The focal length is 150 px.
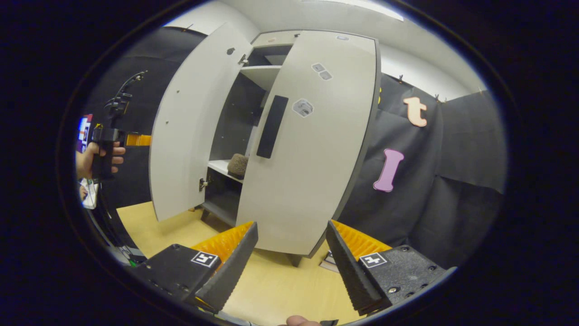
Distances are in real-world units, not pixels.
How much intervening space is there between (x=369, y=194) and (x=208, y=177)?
857mm

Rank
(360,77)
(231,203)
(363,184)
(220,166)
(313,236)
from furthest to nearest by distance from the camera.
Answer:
(363,184) > (231,203) > (220,166) > (313,236) > (360,77)

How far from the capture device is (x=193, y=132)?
0.380 m

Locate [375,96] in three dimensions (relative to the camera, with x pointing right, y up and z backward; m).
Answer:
(0.218, 0.207, -0.286)

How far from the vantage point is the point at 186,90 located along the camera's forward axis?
0.277m

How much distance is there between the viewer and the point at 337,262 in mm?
93

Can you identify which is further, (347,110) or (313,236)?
(313,236)

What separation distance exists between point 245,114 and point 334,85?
0.448 m

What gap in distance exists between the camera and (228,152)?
1.970 feet

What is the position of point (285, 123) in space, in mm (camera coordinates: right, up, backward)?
(-13, 114, -324)

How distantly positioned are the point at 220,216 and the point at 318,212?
37.1 cm

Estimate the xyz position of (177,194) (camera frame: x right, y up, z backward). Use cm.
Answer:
(-40.1, -11.2, -39.1)

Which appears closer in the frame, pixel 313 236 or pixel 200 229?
pixel 313 236

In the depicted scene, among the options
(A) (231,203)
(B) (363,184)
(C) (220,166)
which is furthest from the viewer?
(B) (363,184)

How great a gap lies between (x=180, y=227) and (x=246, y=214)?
0.398 m

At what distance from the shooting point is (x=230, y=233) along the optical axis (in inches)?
4.43

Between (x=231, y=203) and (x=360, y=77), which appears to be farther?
(x=231, y=203)

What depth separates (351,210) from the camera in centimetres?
82.2

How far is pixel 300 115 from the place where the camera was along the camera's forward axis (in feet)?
1.046

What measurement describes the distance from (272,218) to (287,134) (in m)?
0.254

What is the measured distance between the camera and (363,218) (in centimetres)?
79.6

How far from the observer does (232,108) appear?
1.676ft

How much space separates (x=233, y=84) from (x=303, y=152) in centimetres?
42.0
